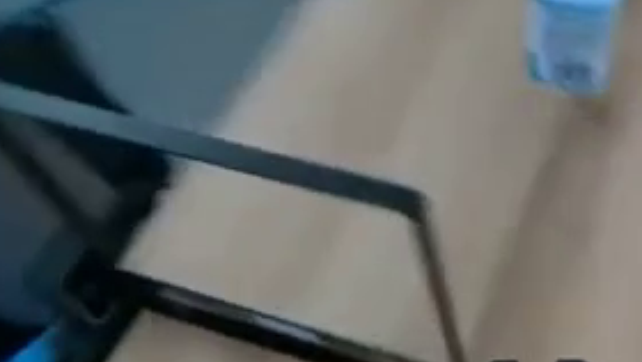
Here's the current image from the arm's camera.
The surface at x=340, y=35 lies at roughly 519 mm from the camera.
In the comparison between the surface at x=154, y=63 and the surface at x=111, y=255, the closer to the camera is the surface at x=111, y=255.
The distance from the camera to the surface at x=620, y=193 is 432 mm.
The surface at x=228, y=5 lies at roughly 2002 mm from the camera.
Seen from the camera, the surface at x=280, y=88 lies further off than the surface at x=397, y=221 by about 91 mm.
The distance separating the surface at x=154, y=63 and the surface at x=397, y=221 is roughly 1593 mm.
